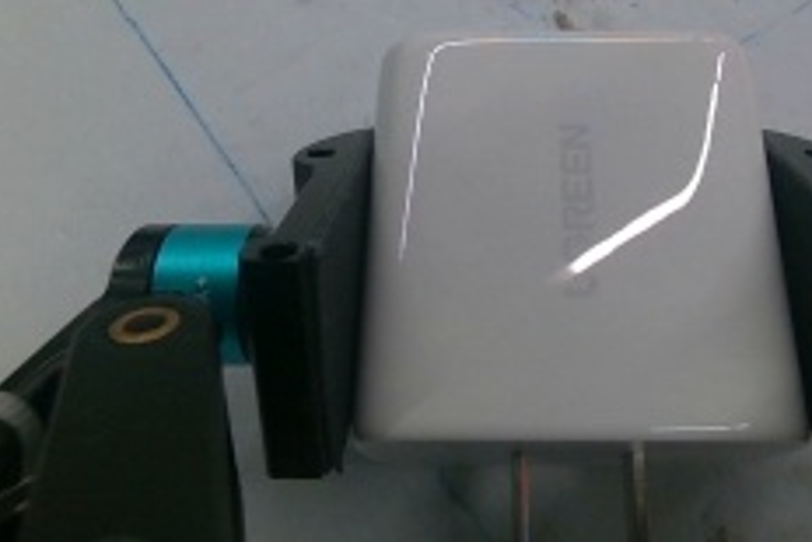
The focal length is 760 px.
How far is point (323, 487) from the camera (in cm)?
9.8
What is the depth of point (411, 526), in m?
0.096
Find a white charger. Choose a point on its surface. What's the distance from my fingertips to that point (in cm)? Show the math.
Where the fingertips would meet: at (558, 232), depth: about 11.4 cm
White charger: at (579, 326), depth: about 7.7 cm
Ahead = object depth - fingertip depth = 7.7 - 11.4 = -3.7 cm
Right of the fingertips: about -0.1 cm
Down from the fingertips: about 0.7 cm
Distance = sqrt(ahead^2 + right^2 + down^2) = sqrt((-3.7)^2 + (-0.1)^2 + 0.7^2) = 3.8 cm
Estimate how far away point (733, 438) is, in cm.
7.4
